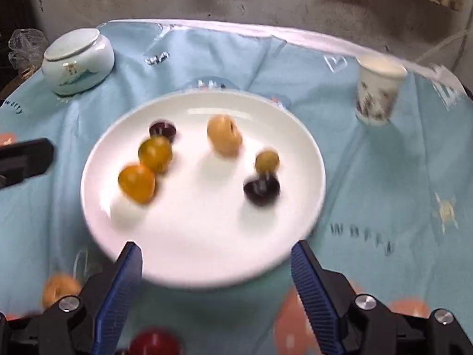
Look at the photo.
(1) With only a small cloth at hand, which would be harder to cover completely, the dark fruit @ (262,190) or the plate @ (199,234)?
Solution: the plate
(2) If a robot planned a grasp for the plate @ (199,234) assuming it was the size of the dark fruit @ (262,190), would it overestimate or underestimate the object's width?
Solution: underestimate
